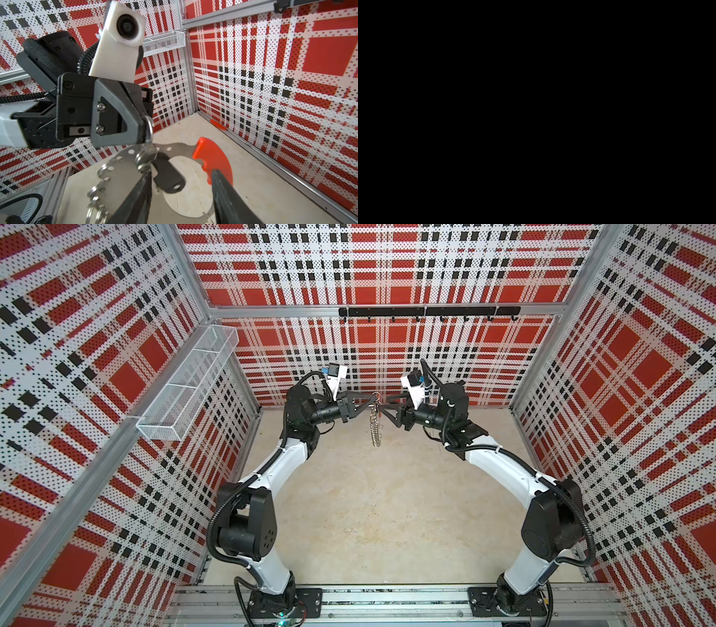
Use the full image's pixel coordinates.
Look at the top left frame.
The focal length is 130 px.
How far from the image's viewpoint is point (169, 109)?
0.776 metres

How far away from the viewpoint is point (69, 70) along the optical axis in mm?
169

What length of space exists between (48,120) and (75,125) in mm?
84

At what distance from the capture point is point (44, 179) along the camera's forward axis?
582 millimetres

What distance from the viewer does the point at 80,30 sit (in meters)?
0.466

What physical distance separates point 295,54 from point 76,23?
699mm

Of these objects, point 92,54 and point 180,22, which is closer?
point 92,54

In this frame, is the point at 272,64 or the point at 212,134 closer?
the point at 272,64

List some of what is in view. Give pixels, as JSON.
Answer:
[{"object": "keys", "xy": [168, 180]}, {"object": "keyring", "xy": [122, 174]}, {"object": "red segment", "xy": [213, 155]}, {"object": "split ring", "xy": [149, 126]}]

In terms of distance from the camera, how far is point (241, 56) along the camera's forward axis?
0.435 metres

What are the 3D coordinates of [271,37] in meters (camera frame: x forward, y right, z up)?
(0.337, 0.242, 0.180)

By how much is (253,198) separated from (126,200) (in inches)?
17.30

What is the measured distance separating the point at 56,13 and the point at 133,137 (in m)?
0.604

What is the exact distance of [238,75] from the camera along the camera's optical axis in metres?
0.478

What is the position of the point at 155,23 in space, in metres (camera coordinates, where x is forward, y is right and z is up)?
(0.574, -0.118, 0.370)

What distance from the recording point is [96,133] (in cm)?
12.7

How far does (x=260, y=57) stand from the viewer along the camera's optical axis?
1.252 feet

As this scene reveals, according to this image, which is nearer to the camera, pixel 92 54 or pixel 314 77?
pixel 92 54
